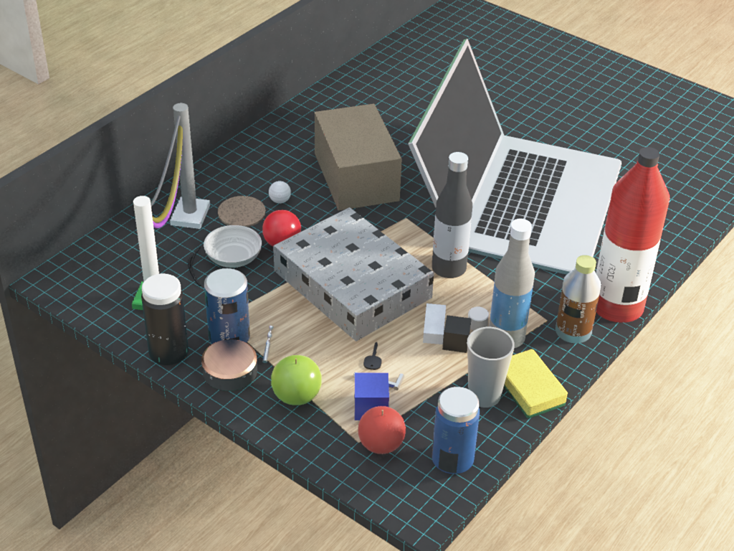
measured depth of the coaster at (x=241, y=211)	7.4ft
the cylinder at (x=478, y=318) camera distance	6.6ft
depth reading for the can at (x=227, y=305)	6.3ft
Euclidean distance the cylinder at (x=478, y=318) to the can at (x=227, y=305)	1.3ft
the coaster at (x=241, y=211) to the surface at (x=492, y=471) dist	2.3ft
the surface at (x=207, y=459)/the bottle at (x=453, y=222) farther from lens	The surface at (x=207, y=459)
